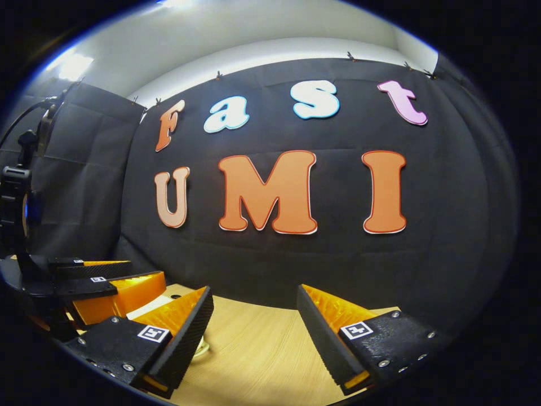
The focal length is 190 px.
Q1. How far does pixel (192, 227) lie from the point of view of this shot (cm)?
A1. Somewhere near 69 cm.

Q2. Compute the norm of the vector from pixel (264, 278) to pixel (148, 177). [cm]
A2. roughly 82 cm

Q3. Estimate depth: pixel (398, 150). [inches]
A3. It's 19 in away.

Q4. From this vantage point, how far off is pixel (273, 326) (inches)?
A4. Looks like 19 in.

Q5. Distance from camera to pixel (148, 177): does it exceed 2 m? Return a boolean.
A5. False

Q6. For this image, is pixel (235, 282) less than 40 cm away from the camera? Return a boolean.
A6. False

